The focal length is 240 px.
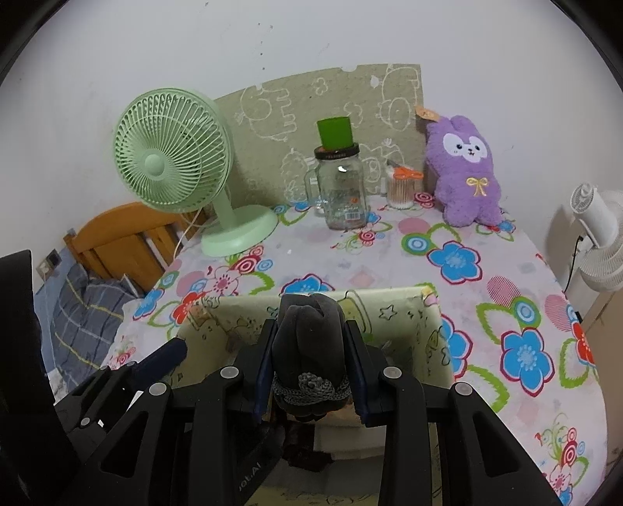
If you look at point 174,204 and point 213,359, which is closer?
point 213,359

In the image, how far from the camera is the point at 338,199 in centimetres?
36.3

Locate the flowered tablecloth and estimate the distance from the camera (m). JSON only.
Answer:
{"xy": [487, 273], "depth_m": 0.262}

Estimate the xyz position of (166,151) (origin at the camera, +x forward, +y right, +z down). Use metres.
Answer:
(0.256, -0.196, -0.156)

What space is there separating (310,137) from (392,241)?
269 millimetres

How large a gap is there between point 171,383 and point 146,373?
32 millimetres

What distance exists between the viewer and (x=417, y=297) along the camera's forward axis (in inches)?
6.10

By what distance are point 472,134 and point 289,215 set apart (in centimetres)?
40.8

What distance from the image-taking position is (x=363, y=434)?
13.0cm

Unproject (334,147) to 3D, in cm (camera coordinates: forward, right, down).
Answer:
(32.5, 3.7, -17.8)

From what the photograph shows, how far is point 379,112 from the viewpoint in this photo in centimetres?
38.1

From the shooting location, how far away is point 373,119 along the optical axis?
1.286 feet

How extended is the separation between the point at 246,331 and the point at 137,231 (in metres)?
0.679

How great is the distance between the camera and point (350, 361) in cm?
8.9

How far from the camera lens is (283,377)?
3.49 inches

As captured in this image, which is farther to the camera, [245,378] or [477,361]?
[477,361]

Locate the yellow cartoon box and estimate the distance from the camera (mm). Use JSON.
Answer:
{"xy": [425, 308], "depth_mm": 148}

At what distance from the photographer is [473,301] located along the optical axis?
9.33 inches

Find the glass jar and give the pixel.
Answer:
(345, 191)

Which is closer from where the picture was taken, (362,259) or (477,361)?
(477,361)
